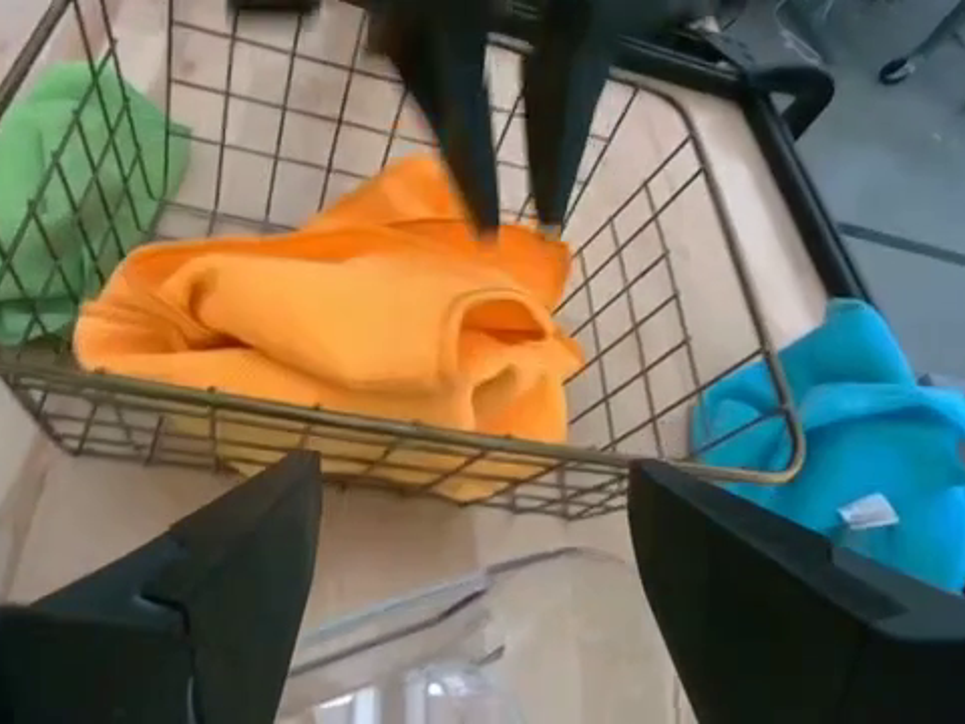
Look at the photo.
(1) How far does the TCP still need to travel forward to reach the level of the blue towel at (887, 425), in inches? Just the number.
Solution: 7.4
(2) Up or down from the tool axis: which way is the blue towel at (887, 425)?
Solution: down
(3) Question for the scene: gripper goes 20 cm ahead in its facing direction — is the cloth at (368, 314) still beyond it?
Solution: no
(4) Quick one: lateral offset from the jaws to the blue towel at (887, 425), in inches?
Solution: right 8.5
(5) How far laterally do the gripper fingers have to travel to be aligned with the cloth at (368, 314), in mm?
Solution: left 28
